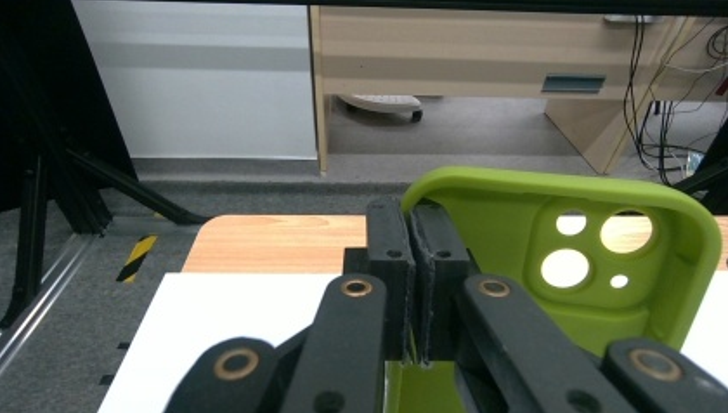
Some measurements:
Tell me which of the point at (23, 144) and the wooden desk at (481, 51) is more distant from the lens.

the wooden desk at (481, 51)

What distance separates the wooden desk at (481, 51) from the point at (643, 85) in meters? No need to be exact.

0.6 m

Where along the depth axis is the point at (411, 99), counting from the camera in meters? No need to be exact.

1.8 m

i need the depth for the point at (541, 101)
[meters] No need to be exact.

2.1 m

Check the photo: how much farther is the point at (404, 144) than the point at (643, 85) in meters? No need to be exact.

0.4 m

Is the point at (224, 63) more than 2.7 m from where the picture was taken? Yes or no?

no

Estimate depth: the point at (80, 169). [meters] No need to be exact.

1.1 m

